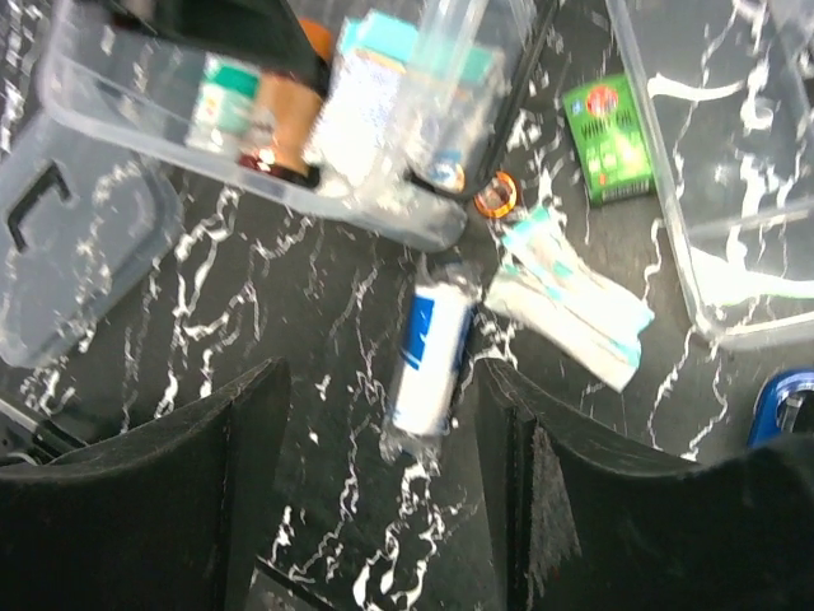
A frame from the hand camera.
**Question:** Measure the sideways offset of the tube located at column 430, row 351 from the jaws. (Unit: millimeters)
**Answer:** right: 21 mm

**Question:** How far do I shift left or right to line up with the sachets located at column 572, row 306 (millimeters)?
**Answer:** right: 97 mm

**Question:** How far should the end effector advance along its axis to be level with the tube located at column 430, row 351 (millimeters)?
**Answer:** ~72 mm

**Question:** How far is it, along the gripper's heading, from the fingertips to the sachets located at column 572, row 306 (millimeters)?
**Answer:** ~87 mm

